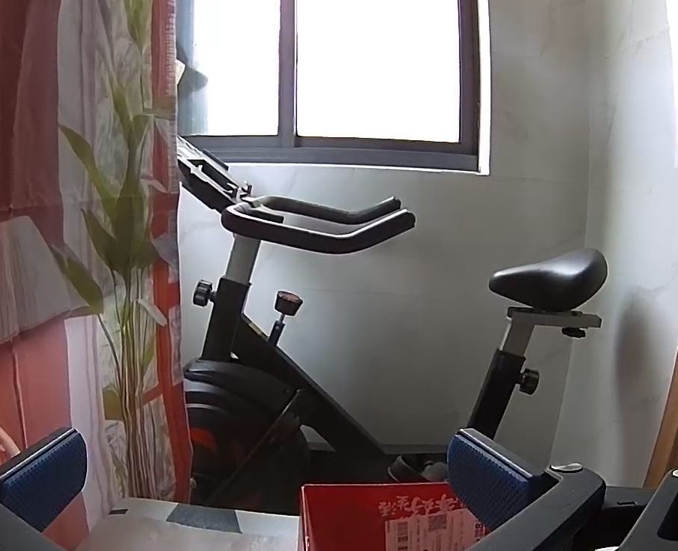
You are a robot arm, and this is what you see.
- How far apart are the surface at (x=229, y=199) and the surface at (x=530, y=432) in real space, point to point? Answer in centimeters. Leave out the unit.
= 103.0
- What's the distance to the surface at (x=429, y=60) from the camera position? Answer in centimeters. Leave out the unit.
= 146.0
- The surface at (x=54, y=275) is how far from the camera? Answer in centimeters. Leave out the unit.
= 57.7
